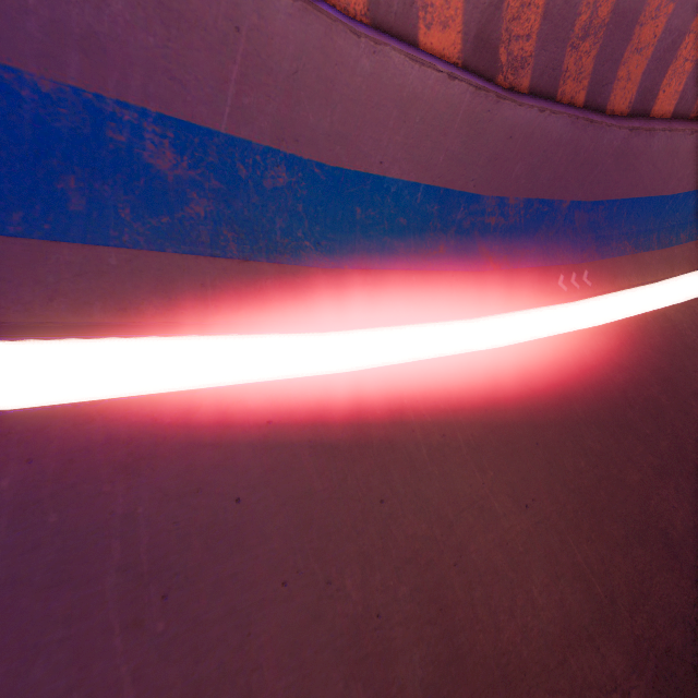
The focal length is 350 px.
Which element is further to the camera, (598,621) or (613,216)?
(613,216)

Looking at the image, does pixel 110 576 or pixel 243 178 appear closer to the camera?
pixel 110 576

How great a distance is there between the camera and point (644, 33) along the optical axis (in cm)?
704

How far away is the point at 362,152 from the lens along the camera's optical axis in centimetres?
545

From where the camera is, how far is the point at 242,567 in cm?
344

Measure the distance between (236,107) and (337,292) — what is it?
2.75 metres

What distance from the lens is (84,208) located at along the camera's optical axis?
379cm

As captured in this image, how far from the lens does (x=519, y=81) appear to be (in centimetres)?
661

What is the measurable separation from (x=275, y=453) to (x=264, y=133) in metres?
4.14

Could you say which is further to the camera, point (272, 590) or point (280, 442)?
point (280, 442)

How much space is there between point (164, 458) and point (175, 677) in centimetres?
179

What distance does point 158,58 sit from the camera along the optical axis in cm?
371

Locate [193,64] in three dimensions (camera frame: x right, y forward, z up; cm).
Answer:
(-173, 388, 316)

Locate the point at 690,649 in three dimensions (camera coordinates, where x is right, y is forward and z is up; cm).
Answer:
(517, 527, -454)

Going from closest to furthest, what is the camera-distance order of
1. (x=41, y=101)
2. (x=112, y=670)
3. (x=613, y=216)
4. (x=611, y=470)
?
(x=112, y=670) → (x=41, y=101) → (x=611, y=470) → (x=613, y=216)

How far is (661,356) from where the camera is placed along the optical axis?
909 cm

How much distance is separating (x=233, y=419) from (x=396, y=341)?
3.54 meters

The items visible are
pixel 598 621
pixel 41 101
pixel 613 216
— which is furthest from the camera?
pixel 613 216

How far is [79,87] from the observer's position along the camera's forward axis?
3.53m

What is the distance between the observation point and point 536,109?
660 centimetres

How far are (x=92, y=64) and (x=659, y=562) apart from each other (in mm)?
10425

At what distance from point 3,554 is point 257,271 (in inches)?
148

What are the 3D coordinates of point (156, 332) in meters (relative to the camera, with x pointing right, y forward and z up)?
(-2.39, 4.33, 0.21)
